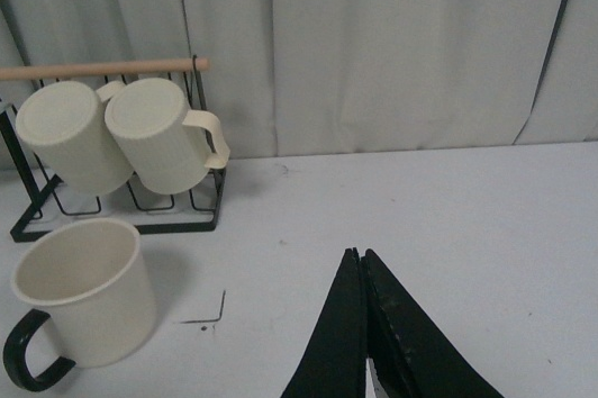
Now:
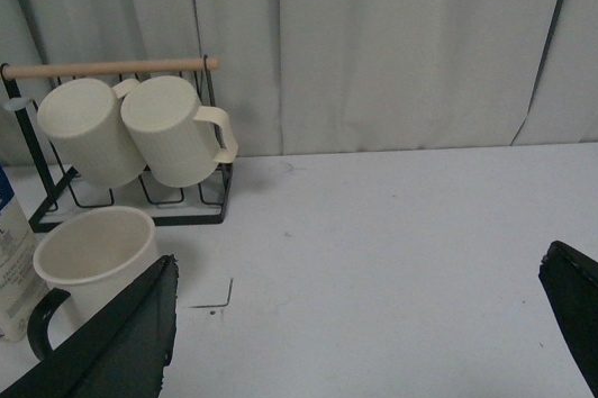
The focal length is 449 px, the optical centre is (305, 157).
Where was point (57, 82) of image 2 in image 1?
[40, 84]
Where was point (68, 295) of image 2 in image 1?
[47, 316]
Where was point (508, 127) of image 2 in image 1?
[510, 127]
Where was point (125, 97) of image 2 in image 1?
[109, 101]
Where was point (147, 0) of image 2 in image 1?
out of view
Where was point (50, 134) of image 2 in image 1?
[29, 141]
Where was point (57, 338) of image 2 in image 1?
[40, 362]
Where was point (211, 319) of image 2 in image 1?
[203, 336]
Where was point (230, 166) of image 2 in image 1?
[223, 171]
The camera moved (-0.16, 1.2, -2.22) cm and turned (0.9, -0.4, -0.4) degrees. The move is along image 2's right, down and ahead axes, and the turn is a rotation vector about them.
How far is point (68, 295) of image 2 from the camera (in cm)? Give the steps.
Same point in image 1: (47, 316)
Lens distortion: small
Corrected for the turn = (47, 316) rotated by (-0.9, 0.4, 0.4) degrees = (49, 322)
Parallax in y = 322 - 295 = 27 px
Pixels from centre = 322 - 157 = 165 px
Depth = (focal length × move down - pixels from centre × move ahead) / parallax = (449 × 1.2 - 165 × (-2.22)) / 27 = (538.8 - (-366.3)) / 27 = 905.1 / 27 = 33.5 cm
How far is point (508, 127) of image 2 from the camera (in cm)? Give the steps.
Same point in image 1: (510, 127)
Lens distortion: small
Corrected for the turn = (510, 127) rotated by (-0.9, 0.4, 0.4) degrees = (514, 135)
Parallax in y = 135 - 127 = 8 px, too small to triangulate
Estimated depth ≈ 63.2 cm
